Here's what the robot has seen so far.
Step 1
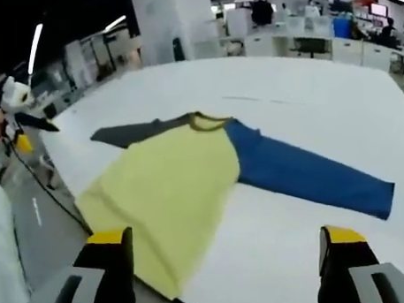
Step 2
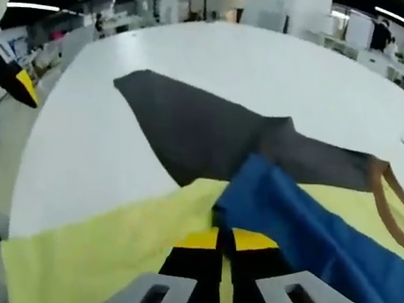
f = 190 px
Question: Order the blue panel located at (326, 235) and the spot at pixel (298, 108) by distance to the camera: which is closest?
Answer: the blue panel located at (326, 235)

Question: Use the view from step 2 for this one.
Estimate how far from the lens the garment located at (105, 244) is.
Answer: 4.5 in

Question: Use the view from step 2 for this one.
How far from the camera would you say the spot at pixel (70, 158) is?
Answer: 7.5 in

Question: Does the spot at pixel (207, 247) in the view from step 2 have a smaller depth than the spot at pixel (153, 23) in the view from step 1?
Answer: yes

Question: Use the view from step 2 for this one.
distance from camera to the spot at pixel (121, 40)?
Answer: 33.6 in

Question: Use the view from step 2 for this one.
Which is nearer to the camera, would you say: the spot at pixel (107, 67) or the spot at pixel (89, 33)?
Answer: the spot at pixel (107, 67)

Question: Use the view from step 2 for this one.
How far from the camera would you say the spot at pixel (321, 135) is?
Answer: 8.0 in

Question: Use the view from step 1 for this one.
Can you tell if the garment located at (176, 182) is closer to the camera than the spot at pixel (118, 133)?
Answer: yes

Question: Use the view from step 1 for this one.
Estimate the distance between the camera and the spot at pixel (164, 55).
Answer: 116.9 in

